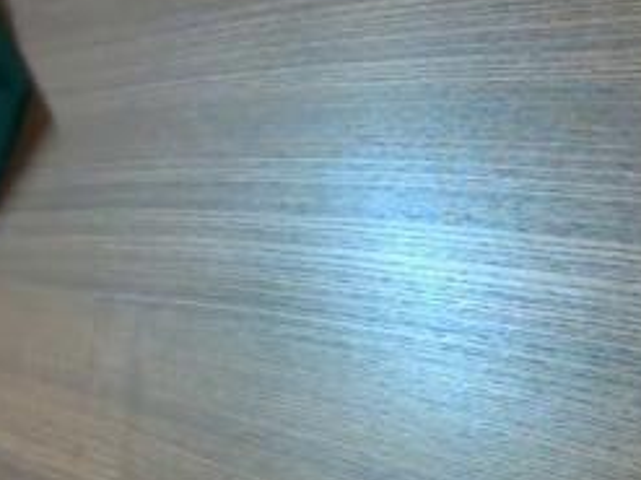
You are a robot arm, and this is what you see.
Prompt: If I'm looking through this camera, how far away is pixel (x=608, y=94)? Report lengths in cm.
Response: 27.5 centimetres.

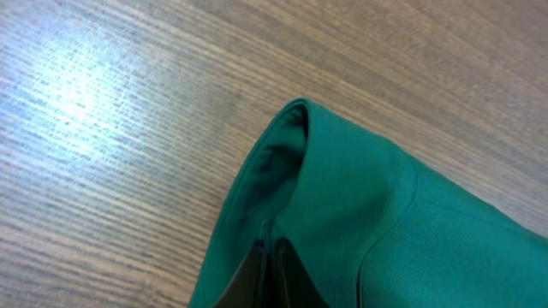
Prompt: If I'm looking through this camera, how far away is pixel (x=205, y=200)? Report lengths in cm.
Response: 12.6 centimetres.

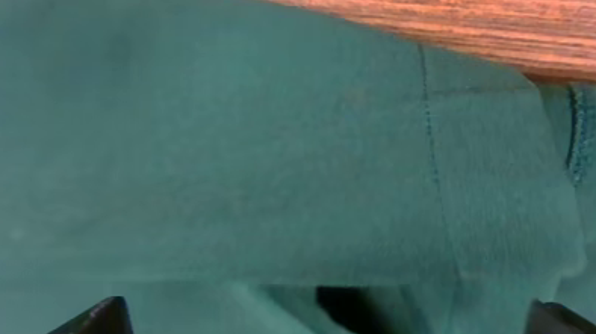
Prompt: If I'm looking through this camera, how far away is pixel (x=201, y=256)? Report lengths in cm.
Response: 15.5 centimetres.

